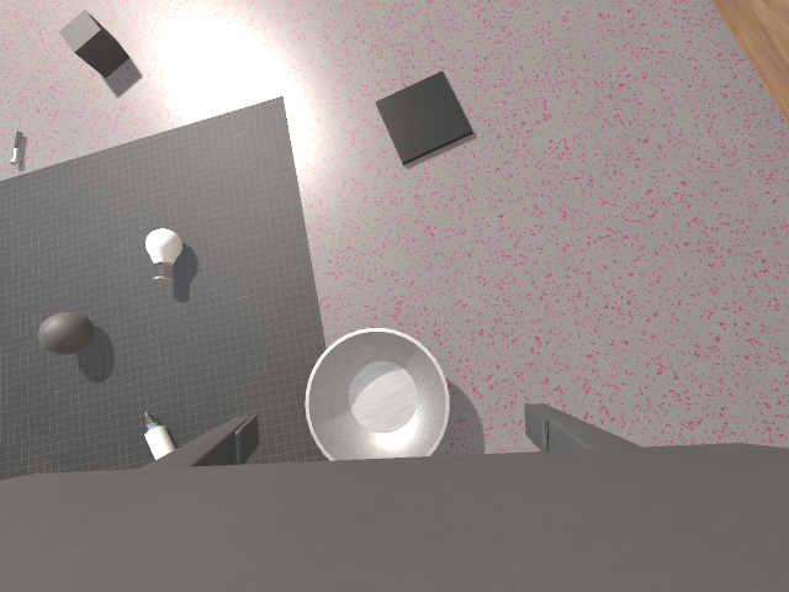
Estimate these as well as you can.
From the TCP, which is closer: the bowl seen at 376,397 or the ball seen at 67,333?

bowl

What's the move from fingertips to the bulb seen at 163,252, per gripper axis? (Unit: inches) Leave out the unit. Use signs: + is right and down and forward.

-8.8, -3.5, 9.2

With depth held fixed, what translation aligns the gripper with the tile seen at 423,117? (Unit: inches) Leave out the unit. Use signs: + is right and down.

1.3, -8.8

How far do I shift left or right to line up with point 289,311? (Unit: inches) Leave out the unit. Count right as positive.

-3.9

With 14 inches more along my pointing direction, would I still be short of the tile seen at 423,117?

No

